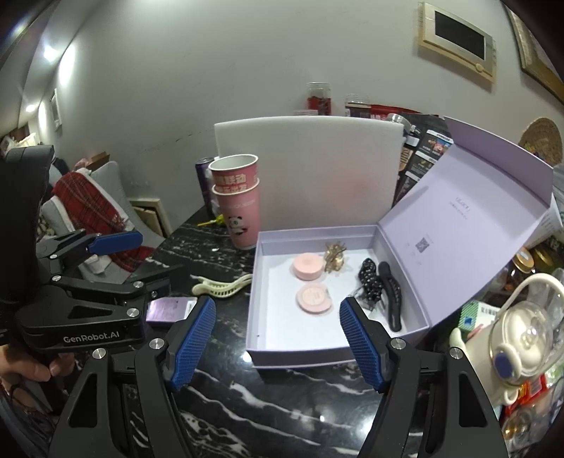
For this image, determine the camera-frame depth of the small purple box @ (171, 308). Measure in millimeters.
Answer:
311 millimeters
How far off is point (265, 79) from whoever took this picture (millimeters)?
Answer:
476 millimeters
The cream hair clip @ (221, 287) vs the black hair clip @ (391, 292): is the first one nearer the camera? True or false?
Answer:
false
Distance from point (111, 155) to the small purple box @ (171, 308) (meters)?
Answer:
1.123 meters
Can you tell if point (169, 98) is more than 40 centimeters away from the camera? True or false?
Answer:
true
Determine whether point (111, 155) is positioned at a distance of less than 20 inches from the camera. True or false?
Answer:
false
